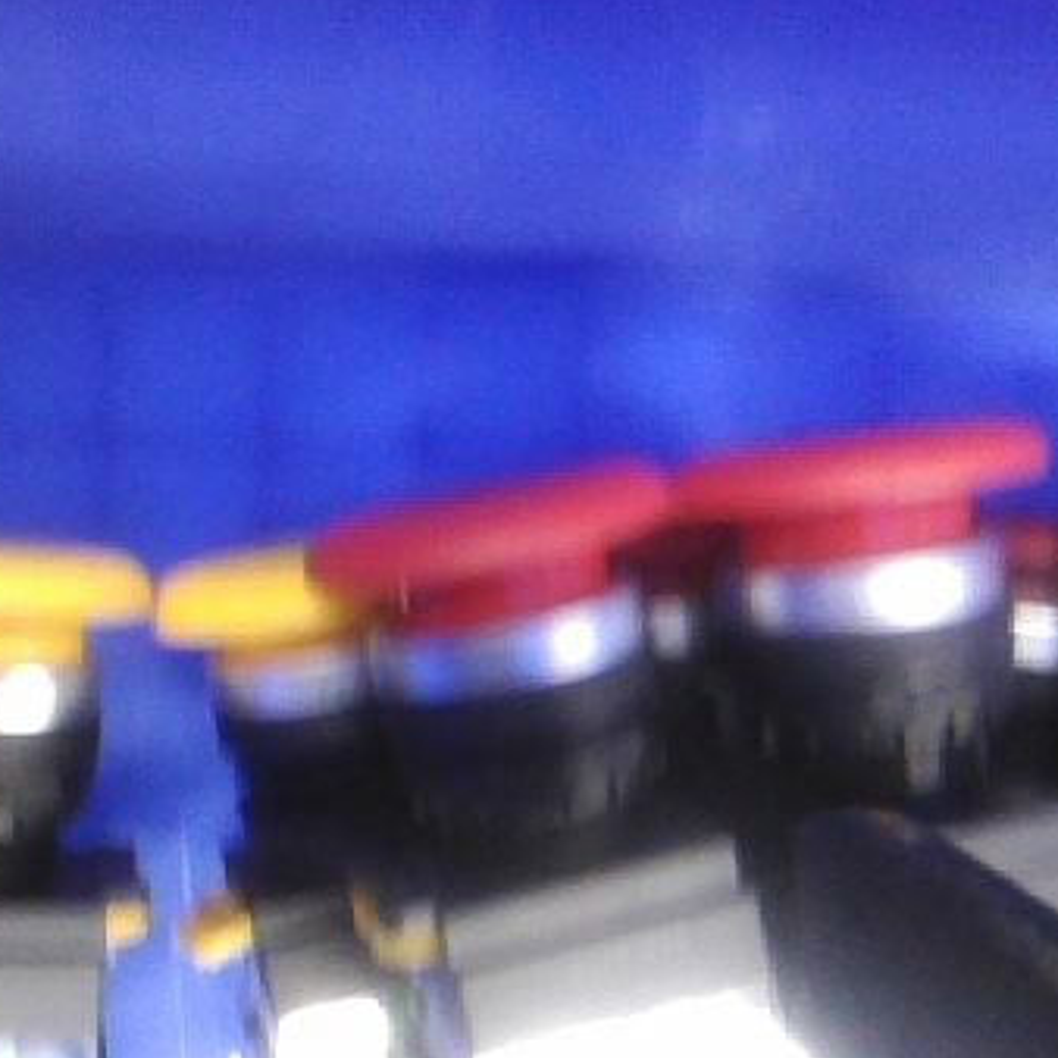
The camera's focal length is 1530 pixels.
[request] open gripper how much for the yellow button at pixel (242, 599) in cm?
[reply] Something like 1.1 cm.
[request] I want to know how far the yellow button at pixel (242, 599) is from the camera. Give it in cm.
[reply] The yellow button at pixel (242, 599) sits about 17.0 cm away.
